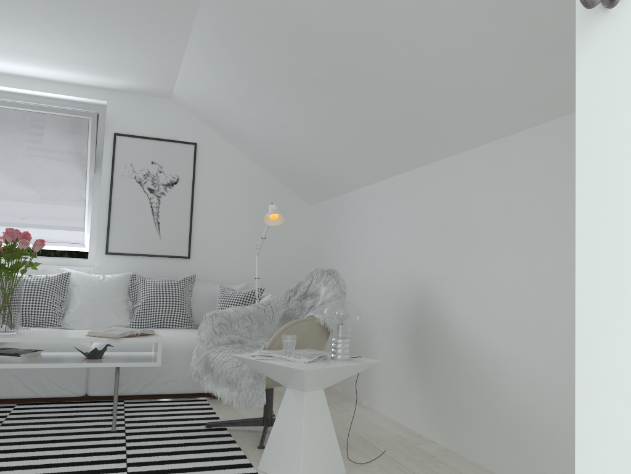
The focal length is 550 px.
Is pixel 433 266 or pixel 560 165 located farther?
pixel 433 266

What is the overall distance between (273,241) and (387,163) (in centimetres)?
190

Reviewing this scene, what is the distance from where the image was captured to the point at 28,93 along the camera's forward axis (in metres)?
4.70

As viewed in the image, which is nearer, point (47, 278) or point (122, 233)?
point (47, 278)

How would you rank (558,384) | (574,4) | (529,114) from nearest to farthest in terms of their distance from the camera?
(574,4), (558,384), (529,114)

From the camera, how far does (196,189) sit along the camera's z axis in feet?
16.5

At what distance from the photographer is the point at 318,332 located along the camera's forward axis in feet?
10.0

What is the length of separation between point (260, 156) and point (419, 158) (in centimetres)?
200

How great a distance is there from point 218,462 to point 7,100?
139 inches

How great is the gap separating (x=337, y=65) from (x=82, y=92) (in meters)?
2.81

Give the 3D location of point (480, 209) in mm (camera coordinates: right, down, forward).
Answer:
(859, -143, 2849)

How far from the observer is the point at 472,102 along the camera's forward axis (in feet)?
8.57

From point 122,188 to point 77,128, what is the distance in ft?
2.05

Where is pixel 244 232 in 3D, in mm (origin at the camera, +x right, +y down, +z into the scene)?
(-668, -44, 5172)

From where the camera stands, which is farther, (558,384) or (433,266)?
(433,266)

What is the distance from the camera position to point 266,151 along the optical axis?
189 inches

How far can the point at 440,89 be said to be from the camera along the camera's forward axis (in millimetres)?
2656

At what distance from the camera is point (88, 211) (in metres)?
5.01

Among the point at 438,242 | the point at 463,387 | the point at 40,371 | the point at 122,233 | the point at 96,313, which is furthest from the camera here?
the point at 122,233

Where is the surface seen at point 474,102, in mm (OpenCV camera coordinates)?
(758, -638, 2601)

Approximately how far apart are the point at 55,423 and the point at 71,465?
0.78m

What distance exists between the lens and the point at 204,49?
3738 millimetres

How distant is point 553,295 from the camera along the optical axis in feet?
7.66
